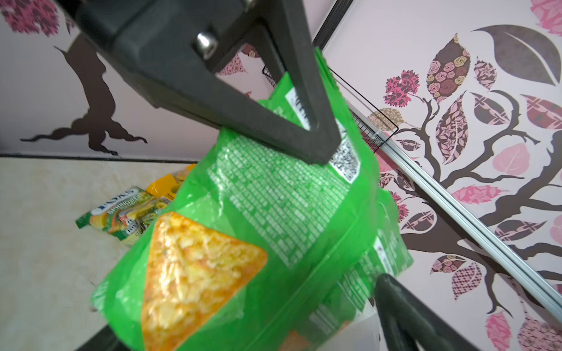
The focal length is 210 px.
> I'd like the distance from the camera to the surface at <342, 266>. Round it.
4 inches
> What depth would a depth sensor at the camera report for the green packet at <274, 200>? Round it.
3 inches
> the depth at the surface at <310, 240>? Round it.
3 inches
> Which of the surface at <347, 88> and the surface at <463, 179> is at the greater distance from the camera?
the surface at <347, 88>
